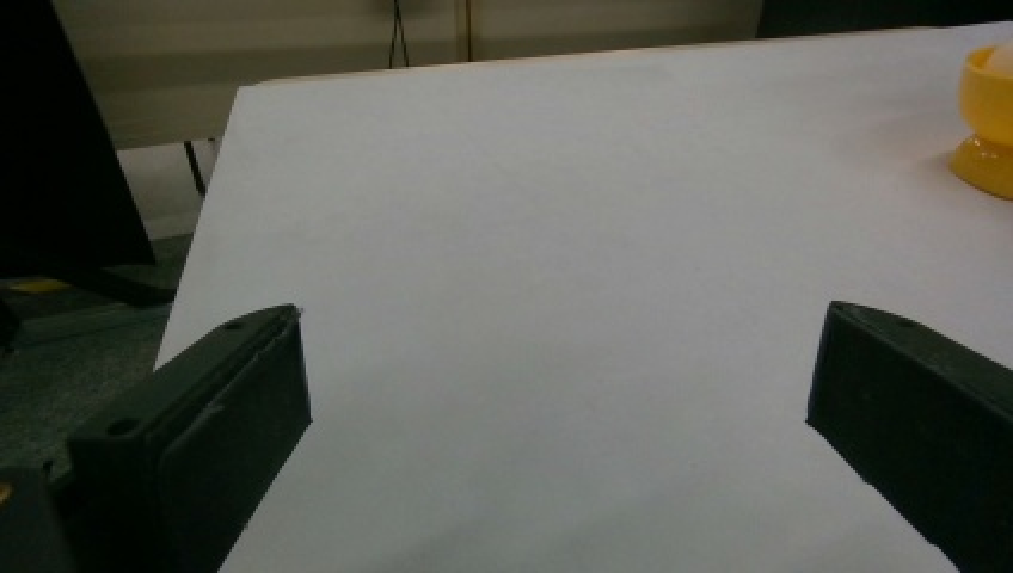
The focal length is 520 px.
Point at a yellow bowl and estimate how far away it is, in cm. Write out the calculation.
Position in the image: (983, 158)
Opposite edges: (981, 48), (981, 187)
Size in pixels = 187 - 48 = 139 px
True size ≈ 7.0 cm
Depth = focal length * true size / size in pixels = 520 * 7.0 / 139 = 26.2 cm
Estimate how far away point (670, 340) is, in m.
0.187
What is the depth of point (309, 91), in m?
0.373
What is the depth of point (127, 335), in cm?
96.2
